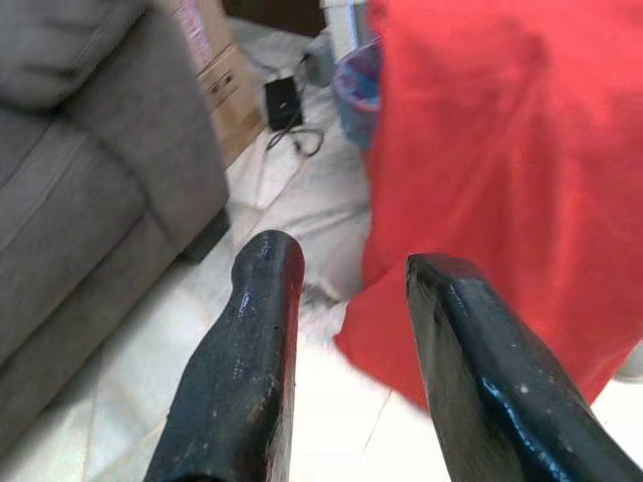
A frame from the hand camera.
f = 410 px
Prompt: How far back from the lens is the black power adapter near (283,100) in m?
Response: 1.116 m

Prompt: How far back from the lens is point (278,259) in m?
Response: 0.087 m

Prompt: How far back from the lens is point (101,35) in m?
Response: 0.513 m

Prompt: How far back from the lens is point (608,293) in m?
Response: 0.379 m

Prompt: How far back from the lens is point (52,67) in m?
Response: 0.489 m

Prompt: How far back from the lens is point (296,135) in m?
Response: 1.077 m

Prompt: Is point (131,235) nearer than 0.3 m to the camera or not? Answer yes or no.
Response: No

